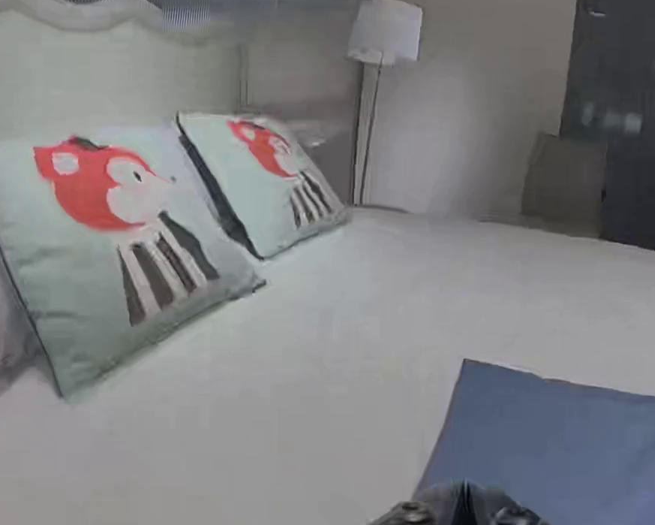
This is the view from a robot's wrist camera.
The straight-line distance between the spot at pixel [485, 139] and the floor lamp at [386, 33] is 1.1 m.
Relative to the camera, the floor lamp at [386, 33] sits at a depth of 2.0 m.
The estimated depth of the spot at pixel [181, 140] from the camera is 1.0 m.
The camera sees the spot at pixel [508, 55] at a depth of 2.4 m.
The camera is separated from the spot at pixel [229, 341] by 0.6 m.
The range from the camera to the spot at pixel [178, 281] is 0.6 m.
